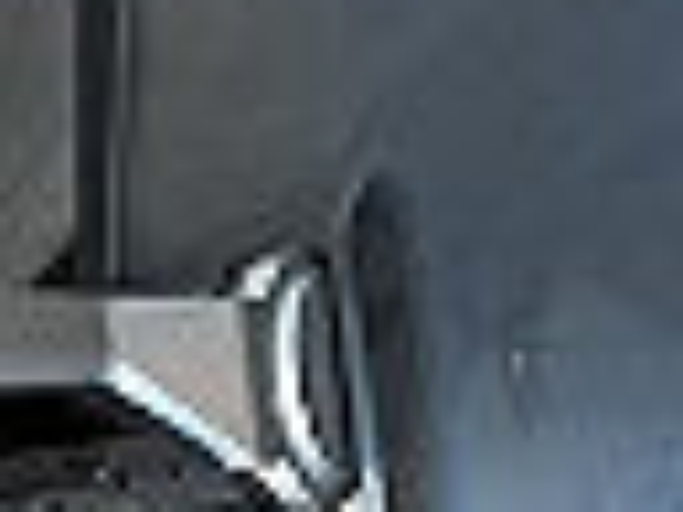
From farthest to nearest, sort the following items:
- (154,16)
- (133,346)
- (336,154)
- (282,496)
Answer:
(154,16) → (336,154) → (282,496) → (133,346)

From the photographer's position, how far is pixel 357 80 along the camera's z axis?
0.525m

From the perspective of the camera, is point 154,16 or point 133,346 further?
point 154,16

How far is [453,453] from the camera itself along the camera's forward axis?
45.4 centimetres

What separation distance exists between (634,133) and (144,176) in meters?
0.308

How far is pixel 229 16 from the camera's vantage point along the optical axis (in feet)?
2.051

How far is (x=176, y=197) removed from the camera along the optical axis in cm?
59.3

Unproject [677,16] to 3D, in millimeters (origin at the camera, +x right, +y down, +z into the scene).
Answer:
(156, -111, 461)

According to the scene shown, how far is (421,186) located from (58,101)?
10.55 inches

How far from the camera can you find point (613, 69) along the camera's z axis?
468mm

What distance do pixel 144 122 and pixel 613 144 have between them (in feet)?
1.022

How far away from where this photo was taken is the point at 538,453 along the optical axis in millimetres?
438

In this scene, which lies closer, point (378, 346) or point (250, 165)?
point (378, 346)

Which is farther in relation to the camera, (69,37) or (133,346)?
(69,37)

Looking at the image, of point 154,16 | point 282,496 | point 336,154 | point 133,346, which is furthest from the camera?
point 154,16

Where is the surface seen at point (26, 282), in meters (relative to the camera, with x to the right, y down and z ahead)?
(-0.204, 0.017, 0.591)

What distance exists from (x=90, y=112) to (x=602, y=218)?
341mm

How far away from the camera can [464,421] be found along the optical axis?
0.456m

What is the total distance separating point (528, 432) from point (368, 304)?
4.13 inches

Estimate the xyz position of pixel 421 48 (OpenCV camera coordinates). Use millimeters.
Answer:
(42, -110, 514)

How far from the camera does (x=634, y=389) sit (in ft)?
1.406

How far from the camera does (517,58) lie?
0.490 metres
